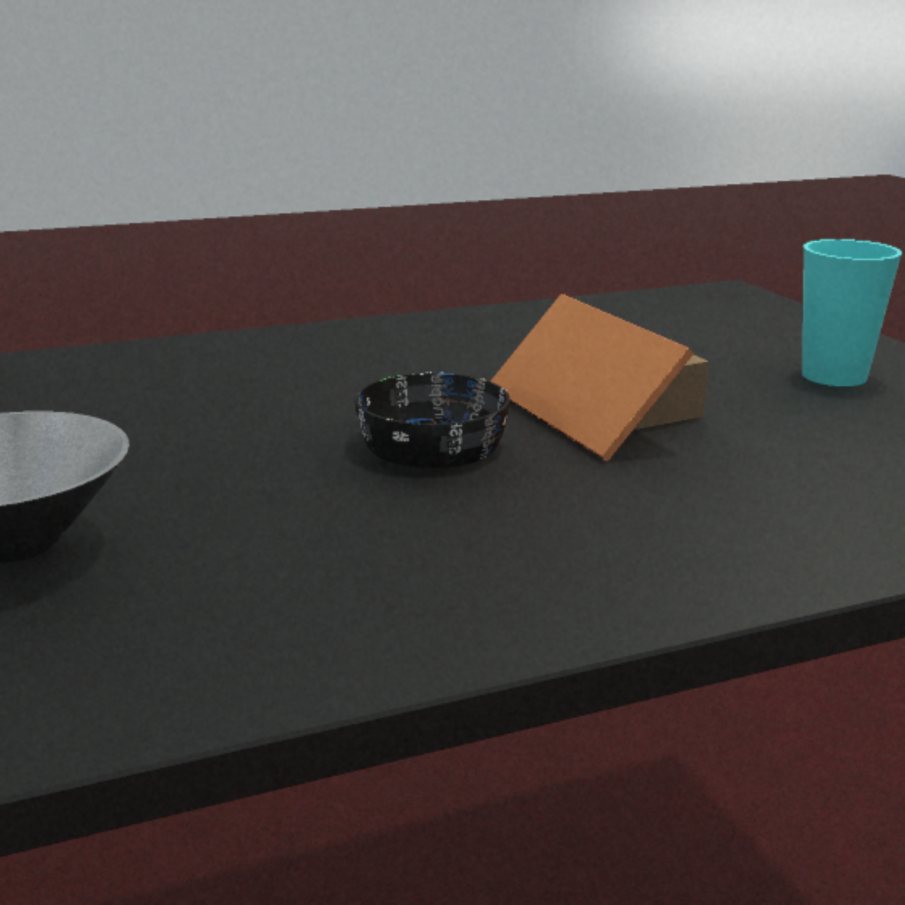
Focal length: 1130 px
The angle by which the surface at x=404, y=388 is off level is 83 degrees.
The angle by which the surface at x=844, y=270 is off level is 84 degrees.
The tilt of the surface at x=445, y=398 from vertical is 14 degrees.
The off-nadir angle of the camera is 68 degrees.
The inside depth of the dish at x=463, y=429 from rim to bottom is 3 centimeters.
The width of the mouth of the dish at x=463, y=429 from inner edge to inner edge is 11 centimeters.
